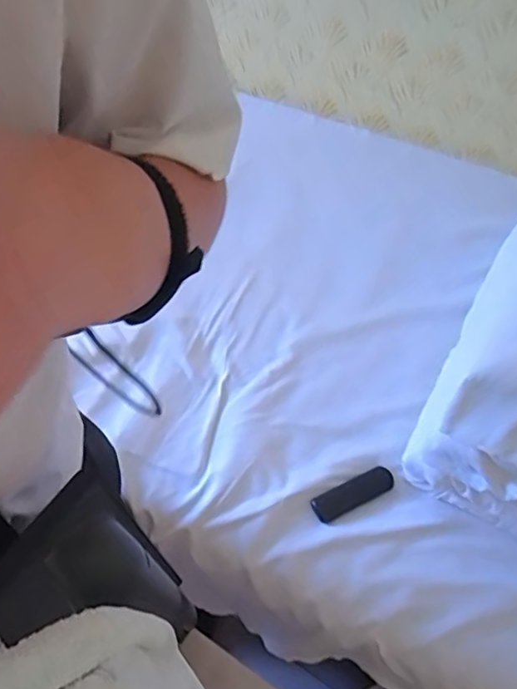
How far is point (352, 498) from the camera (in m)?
0.941
